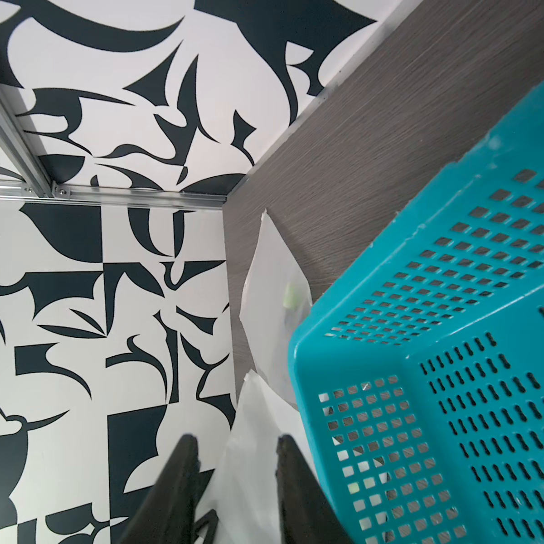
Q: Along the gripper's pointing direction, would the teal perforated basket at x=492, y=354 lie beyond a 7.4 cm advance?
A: Yes
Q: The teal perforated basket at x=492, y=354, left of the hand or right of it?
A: Right.
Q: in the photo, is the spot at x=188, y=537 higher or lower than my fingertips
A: Lower.
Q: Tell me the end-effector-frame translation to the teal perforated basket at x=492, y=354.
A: Right 17.8 cm; down 5.8 cm; forward 11.0 cm.
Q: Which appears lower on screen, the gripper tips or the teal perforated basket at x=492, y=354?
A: The gripper tips.
